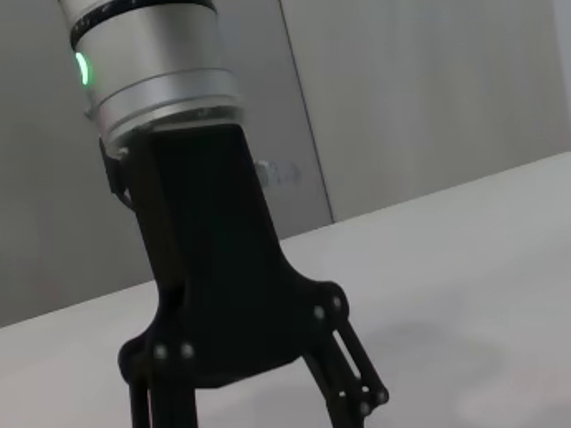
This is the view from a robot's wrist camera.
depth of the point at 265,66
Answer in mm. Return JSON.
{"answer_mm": 1792}
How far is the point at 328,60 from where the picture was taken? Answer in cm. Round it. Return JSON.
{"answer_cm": 173}
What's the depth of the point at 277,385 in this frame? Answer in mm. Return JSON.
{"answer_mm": 561}
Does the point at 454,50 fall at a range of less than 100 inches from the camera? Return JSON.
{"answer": true}
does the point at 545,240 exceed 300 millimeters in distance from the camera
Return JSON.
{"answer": true}
